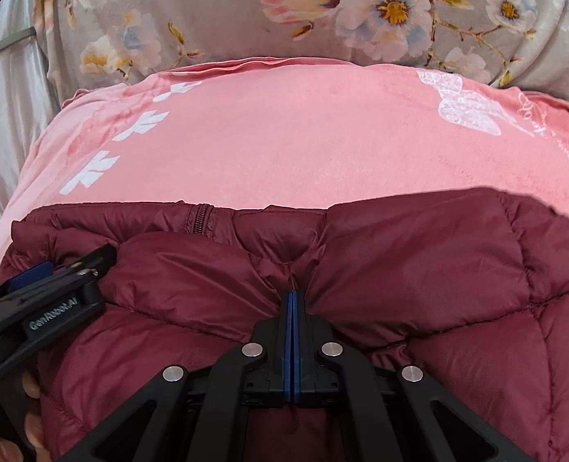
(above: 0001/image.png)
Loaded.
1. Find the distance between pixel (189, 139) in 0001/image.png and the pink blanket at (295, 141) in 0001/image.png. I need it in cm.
roughly 15.6 cm
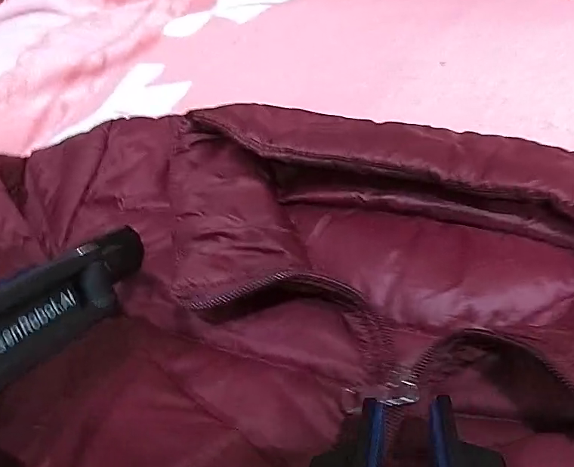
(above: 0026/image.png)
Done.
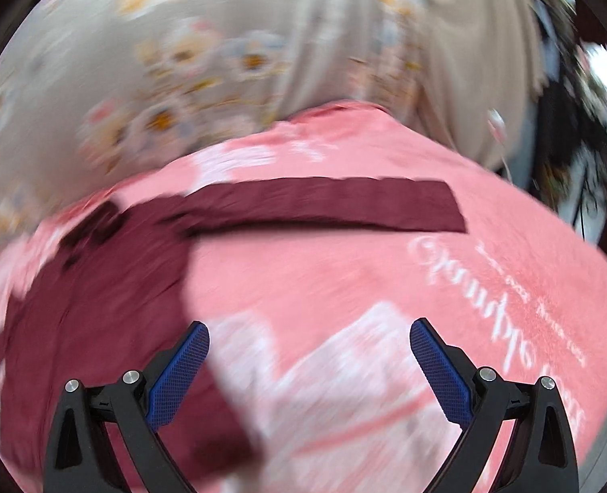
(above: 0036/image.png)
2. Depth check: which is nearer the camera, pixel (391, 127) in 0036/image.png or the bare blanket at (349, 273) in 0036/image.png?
Should be the bare blanket at (349, 273) in 0036/image.png.
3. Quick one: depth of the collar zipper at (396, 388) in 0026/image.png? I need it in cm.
That's 12.9 cm.
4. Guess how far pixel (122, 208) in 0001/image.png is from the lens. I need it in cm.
15.6 cm or so.
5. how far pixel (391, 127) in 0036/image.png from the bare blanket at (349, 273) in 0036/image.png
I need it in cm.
roughly 56.1 cm
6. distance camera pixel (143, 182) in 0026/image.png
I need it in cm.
Pixel (143, 182) in 0026/image.png sits about 22.5 cm away.
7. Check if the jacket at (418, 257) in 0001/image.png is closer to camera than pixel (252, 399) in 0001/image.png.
no
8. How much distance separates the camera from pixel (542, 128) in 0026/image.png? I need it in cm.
20.0 cm from the camera.
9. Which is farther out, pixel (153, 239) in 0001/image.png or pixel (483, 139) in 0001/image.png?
Pixel (483, 139) in 0001/image.png, I'd say.
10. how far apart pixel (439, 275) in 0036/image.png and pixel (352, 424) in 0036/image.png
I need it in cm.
About 15.6 cm, straight-line.
